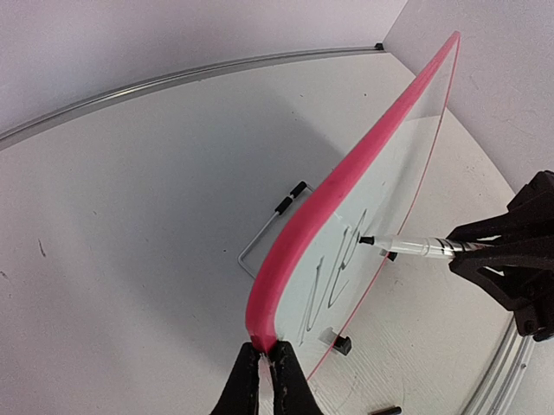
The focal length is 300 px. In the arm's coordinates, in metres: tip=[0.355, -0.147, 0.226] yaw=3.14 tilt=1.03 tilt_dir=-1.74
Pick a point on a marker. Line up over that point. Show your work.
Marker: pixel (424, 246)
Where the gripper would land: (213, 361)
Error right in the image ≈ 0.077 m
Error up in the image ≈ 0.044 m
Image right, in the arm's axes = (cos(yaw), sin(yaw)) = (cos(3.14), sin(3.14)) = (-1.000, 0.002)
Image up, in the arm's axes = (-sin(yaw), cos(yaw)) = (-0.002, -1.000)
Move = error right × image right + error up × image up = 0.077 × (-1.000, 0.002) + 0.044 × (-0.002, -1.000) = (-0.077, -0.044) m
Goal = tip + move = (0.355, -0.147) + (-0.077, -0.044) = (0.278, -0.191) m
Distance to move = √((-0.077)² + (-0.044)²) = 0.089 m
Lined up already (within 0.02 m)? 0.089 ≥ 0.02, so no
